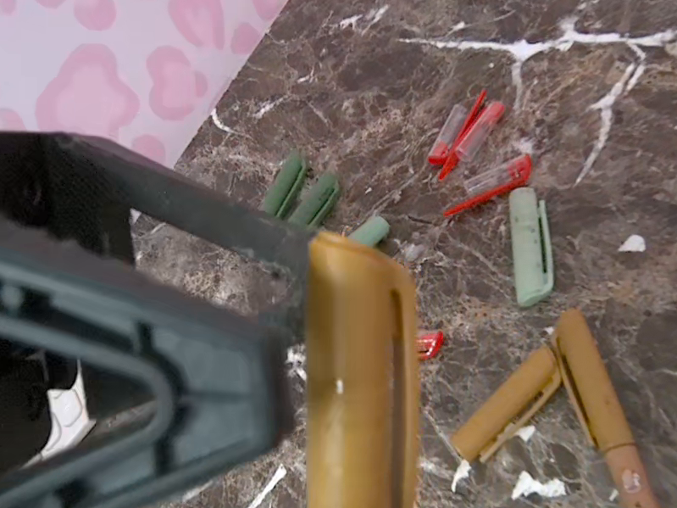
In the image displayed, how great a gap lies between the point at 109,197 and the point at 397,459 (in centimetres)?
8.6

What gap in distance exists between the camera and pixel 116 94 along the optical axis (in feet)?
1.760

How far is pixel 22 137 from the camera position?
130 mm

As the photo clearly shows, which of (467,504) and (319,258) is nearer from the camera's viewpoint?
(319,258)

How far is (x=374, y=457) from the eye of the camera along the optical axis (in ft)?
0.271

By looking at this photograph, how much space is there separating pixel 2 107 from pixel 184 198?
44.6cm

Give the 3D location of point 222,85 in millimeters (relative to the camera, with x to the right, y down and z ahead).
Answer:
(-120, -160, 601)

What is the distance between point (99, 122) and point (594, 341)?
0.463 m

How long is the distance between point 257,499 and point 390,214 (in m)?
0.169

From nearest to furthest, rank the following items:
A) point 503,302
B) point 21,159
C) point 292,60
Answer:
point 21,159, point 503,302, point 292,60

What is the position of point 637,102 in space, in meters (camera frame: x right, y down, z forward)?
(0.152, -0.071, 0.294)

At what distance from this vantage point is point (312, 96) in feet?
1.450

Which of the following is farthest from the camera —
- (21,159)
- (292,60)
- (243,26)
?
(243,26)

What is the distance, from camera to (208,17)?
1.875 ft

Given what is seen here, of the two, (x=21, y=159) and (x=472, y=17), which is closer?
(x=21, y=159)

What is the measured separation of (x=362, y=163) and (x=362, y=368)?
305mm

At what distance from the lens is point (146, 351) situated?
7.0 cm

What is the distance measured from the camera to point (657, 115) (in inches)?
11.20

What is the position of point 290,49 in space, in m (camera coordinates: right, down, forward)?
(-0.040, -0.158, 0.489)

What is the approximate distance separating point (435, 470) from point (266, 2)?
496 millimetres

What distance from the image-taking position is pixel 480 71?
36.2 centimetres

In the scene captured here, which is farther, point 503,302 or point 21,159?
point 503,302

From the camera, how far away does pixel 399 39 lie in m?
0.419
